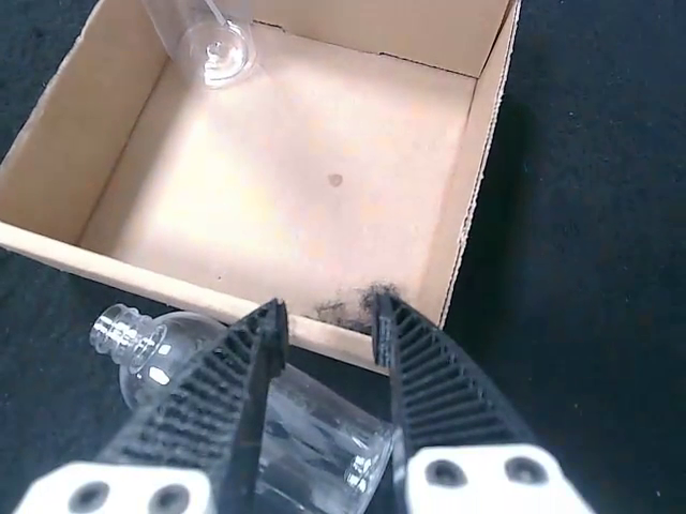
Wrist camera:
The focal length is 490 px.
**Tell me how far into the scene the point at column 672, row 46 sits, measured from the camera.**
239 millimeters

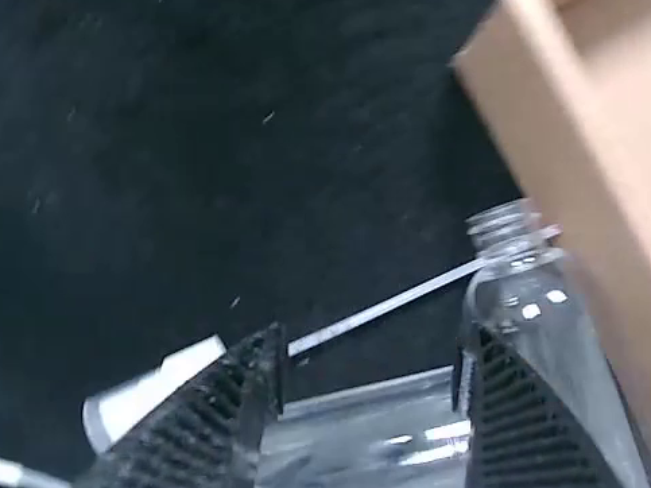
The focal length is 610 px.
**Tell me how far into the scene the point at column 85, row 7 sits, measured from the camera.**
192 millimeters

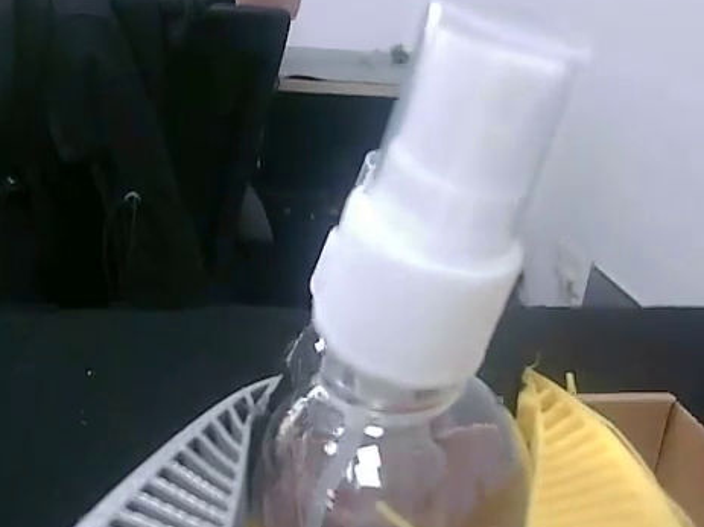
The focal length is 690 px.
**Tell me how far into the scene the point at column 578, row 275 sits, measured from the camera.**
1491 millimeters

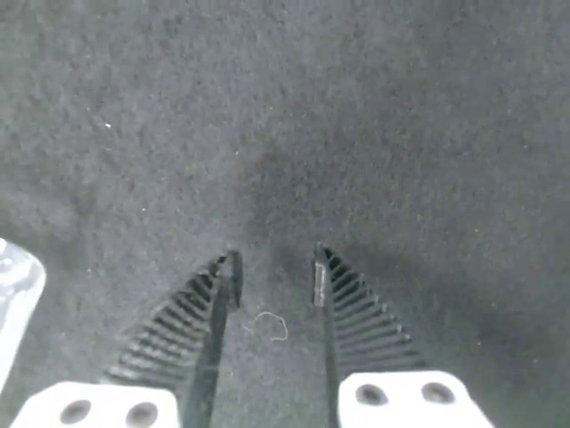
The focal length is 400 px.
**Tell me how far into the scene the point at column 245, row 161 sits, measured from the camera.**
134 millimeters

